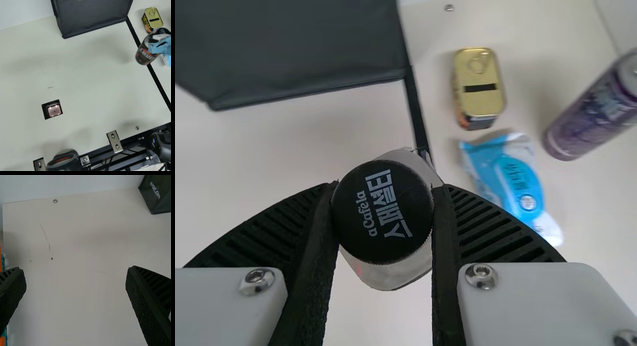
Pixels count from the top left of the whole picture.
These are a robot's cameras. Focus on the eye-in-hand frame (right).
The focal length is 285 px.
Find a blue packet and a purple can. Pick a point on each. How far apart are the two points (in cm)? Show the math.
Blue packet: pixel (514, 181), depth ≈ 30.4 cm
Purple can: pixel (594, 111), depth ≈ 27.3 cm
Difference in the image plane ≈ 9.6 cm
Depth difference = 30.4 − 27.3 = 3.1 cm
Total distance = √(difference in the image plane² + depth difference²) = √(9.6² + 3.1²) = 10.1 cm
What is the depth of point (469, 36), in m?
0.433
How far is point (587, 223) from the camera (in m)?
0.349
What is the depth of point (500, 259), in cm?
7.5
